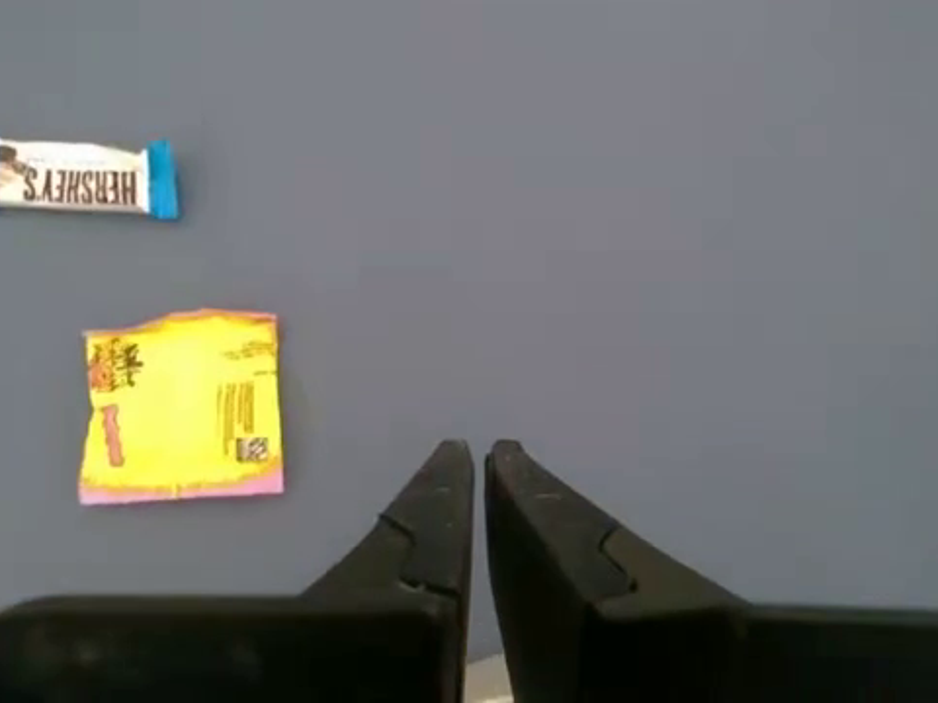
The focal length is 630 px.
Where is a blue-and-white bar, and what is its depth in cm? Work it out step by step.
Position in the image: (73, 176)
Endpoints: (71, 208), (73, 142)
Span in pixels = sqrt((73 - 71)^2 + (208 - 142)^2) = 66 px
True span: about 2.9 cm
Distance = focal length * true span / span in pixels = 630 * 2.9 / 66 = 27.7 cm
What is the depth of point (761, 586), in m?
0.248
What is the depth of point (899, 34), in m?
0.296
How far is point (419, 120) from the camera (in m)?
0.287
